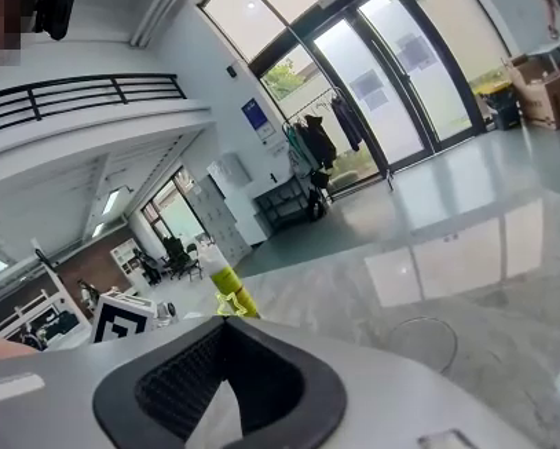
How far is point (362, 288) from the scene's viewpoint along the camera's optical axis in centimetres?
46.7

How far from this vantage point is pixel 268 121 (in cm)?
298.1

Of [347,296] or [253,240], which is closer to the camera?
[347,296]

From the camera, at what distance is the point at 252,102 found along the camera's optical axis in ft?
9.56

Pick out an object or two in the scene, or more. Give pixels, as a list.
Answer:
- yellow can (235, 294)
- cup (423, 343)

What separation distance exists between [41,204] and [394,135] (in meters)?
5.38

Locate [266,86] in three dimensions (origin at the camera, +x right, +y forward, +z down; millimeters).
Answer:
(-129, 2961, -2195)

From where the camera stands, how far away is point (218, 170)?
10.714 feet

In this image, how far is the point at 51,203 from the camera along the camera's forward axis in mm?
2039

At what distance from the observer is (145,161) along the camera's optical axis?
3.41 m

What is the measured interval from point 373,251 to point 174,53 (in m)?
4.39

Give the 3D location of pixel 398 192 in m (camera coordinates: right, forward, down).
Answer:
(1.422, 2.431, -0.367)

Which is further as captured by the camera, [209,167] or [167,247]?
[167,247]

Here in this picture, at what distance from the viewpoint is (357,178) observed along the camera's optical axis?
3232 millimetres

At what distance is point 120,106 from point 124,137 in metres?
0.45

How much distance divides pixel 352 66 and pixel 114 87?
340.5 centimetres

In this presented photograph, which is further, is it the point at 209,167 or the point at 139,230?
the point at 139,230

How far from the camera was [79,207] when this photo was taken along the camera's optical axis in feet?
9.27
